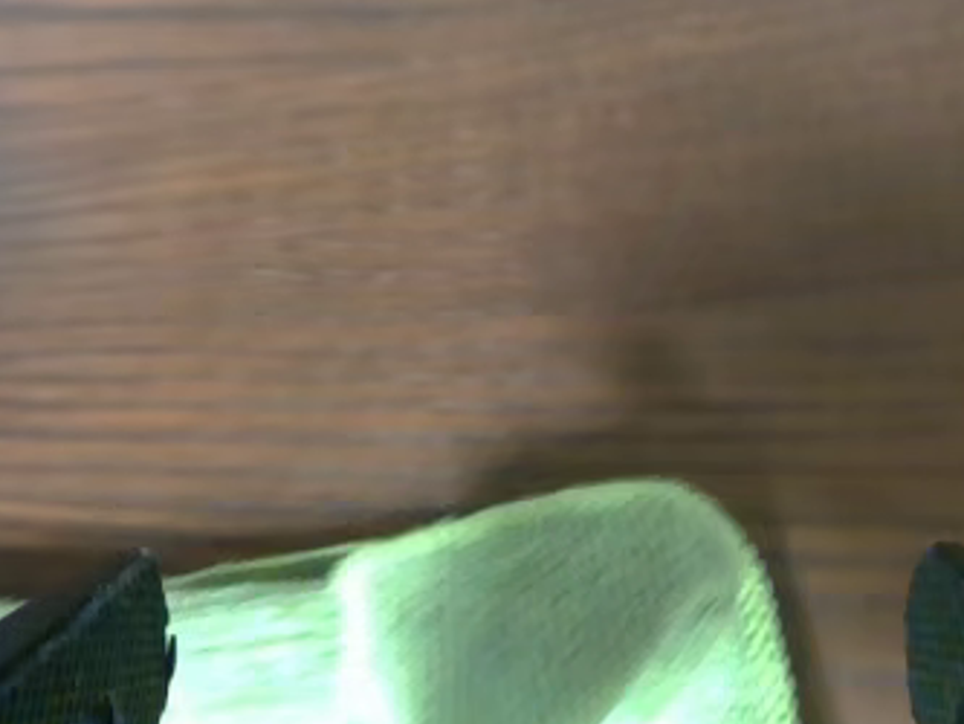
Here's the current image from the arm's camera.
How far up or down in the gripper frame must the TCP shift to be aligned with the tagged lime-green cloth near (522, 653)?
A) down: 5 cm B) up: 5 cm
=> A
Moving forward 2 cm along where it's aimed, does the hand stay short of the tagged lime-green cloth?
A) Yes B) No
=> A
